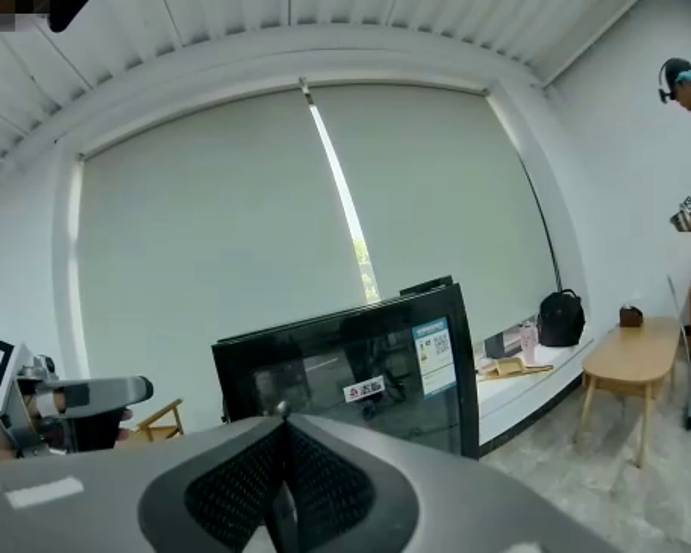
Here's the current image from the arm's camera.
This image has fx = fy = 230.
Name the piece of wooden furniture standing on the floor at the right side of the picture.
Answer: It is a light wooden table or bench with rounded ends.
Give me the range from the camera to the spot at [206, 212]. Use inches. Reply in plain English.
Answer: Around 45.0 in.
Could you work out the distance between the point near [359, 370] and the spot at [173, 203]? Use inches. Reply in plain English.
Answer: Looks like 56.3 in.
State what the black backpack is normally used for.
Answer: Carrying belongings
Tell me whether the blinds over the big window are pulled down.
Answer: Yes, the blinds are pulled down over the window.
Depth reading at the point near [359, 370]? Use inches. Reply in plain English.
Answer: Looks like 11.6 in.
